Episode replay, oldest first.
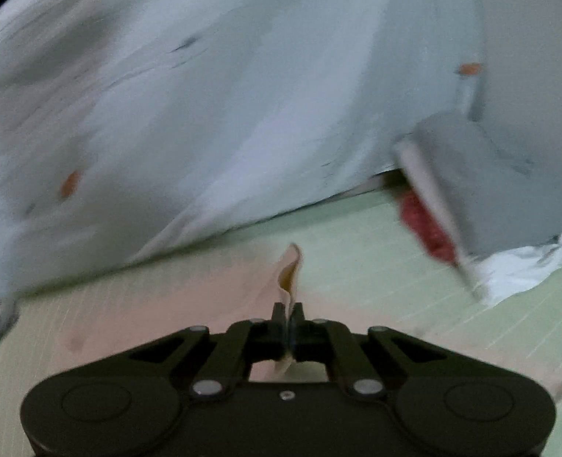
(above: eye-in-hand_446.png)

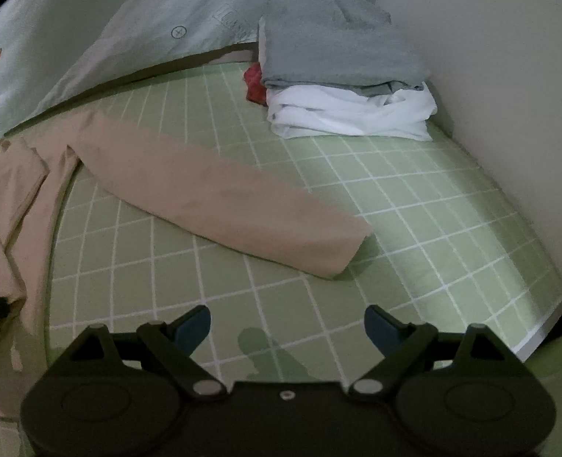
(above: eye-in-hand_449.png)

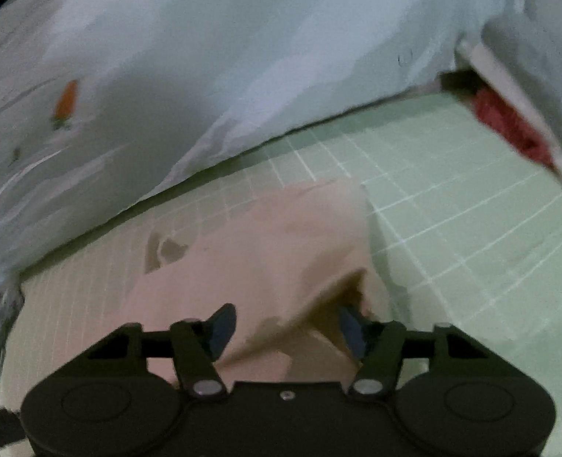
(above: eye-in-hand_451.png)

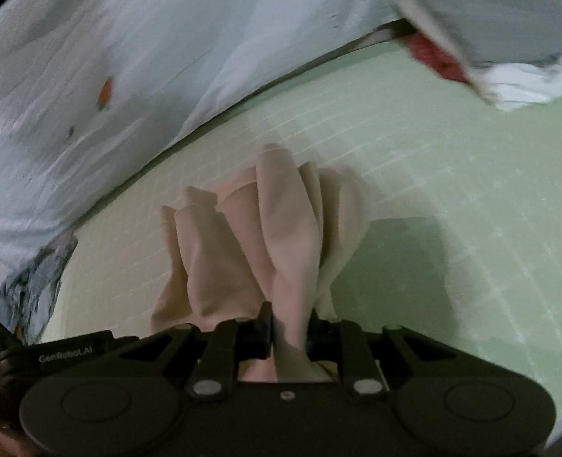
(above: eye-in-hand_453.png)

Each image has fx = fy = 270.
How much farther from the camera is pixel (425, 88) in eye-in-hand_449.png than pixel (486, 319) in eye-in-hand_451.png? 161 millimeters
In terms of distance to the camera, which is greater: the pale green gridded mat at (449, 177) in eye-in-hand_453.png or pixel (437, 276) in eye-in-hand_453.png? the pale green gridded mat at (449, 177) in eye-in-hand_453.png
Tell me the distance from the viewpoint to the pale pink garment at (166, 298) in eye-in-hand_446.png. 366 millimeters
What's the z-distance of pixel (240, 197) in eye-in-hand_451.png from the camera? 344 millimeters
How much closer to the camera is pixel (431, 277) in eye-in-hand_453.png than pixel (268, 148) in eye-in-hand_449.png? 96 millimeters
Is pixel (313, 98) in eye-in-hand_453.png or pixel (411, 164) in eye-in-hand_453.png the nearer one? pixel (411, 164) in eye-in-hand_453.png
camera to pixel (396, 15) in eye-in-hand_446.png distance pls 323 millimeters
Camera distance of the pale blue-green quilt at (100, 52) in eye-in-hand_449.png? 362 millimeters
